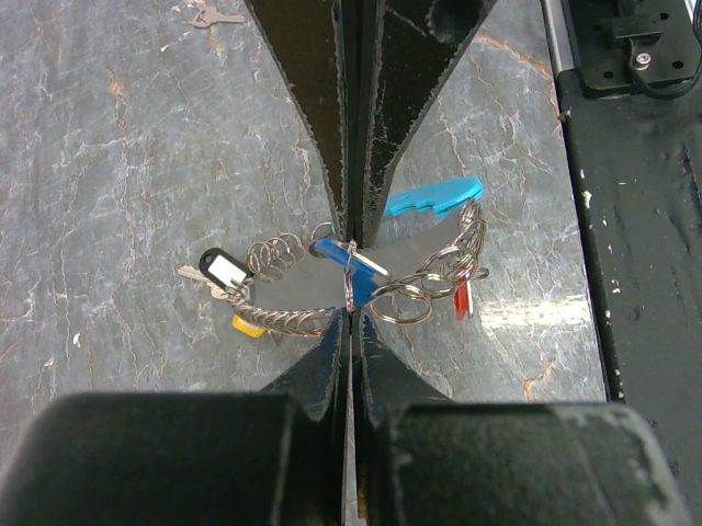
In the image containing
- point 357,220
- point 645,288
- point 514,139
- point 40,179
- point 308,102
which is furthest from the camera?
point 40,179

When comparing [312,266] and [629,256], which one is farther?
[312,266]

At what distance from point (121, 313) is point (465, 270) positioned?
10.42 inches

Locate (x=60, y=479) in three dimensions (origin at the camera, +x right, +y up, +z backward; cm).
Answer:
(-2.1, -1.5, -3.0)

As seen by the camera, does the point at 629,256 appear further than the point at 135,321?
No

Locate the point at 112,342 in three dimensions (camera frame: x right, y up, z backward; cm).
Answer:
(-17.6, -5.6, -30.6)

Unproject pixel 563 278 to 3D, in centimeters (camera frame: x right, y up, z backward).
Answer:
(12.2, -0.8, -25.3)

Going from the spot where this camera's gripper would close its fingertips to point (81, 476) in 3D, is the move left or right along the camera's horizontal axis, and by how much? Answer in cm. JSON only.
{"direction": "left", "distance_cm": 1.8}

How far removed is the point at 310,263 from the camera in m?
0.295

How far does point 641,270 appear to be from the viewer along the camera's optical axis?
244 millimetres

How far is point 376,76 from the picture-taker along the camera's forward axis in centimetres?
7.8

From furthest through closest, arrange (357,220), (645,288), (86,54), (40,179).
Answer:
(86,54) > (40,179) > (645,288) > (357,220)

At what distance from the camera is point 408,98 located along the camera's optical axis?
3.21 inches

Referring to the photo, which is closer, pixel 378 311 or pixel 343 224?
pixel 343 224

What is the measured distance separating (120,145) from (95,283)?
123 mm

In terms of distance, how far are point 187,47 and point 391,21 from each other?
0.389m

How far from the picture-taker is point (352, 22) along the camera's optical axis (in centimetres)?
7.2

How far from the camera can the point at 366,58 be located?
0.077 m

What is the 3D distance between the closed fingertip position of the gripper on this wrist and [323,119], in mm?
77

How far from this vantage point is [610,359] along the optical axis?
0.234 meters

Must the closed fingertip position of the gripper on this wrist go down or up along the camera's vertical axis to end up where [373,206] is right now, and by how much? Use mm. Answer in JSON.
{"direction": "up", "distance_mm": 34}

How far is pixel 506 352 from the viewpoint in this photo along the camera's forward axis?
24.8cm

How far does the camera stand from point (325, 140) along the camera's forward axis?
0.312ft

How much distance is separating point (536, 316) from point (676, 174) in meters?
0.121

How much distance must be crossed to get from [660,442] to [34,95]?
0.565 metres

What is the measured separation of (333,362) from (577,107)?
0.890ft

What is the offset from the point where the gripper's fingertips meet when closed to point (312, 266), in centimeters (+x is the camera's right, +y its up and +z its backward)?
(-2.9, 1.7, -14.5)
